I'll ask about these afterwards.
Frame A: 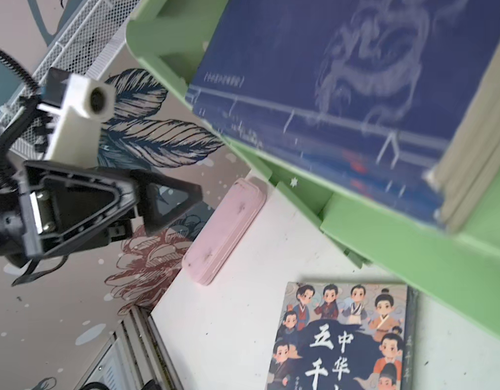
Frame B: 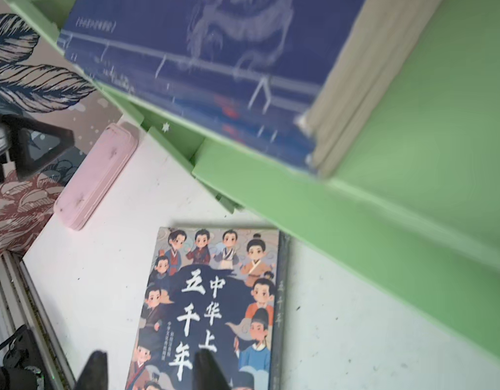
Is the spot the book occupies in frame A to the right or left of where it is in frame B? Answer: right
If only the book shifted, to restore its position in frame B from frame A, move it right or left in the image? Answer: left
